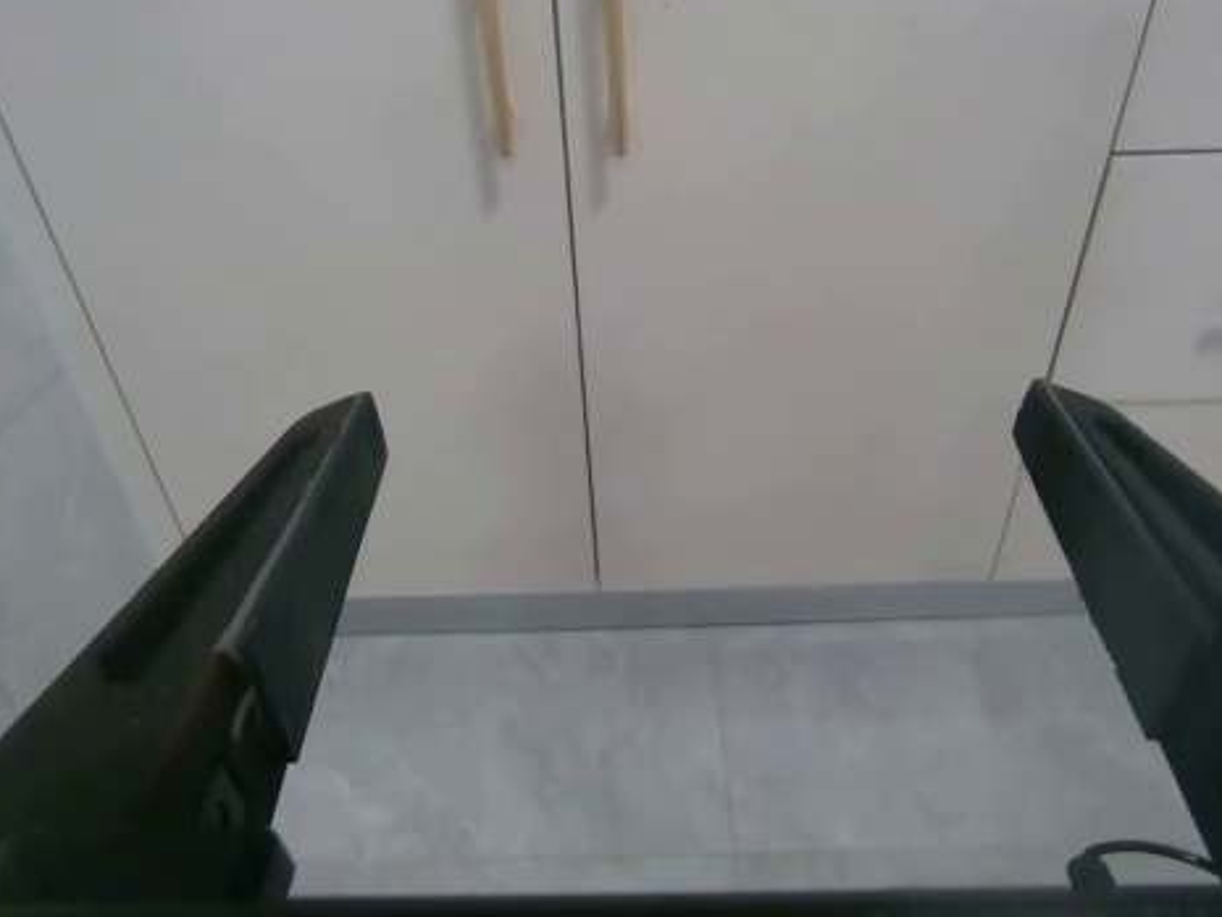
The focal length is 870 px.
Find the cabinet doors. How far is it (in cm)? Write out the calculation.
Position in the image: (826, 235)
Endpoints: (582, 279), (1068, 279)
Size in the image = 1068 − 582 = 486 px
Real size ≈ 39.6 cm
Depth = focal length × real size ÷ size in the image = 870 × 39.6 ÷ 486 = 70.9 cm
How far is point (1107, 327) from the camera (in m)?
0.727
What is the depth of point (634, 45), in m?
0.591
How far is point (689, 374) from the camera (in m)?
0.752
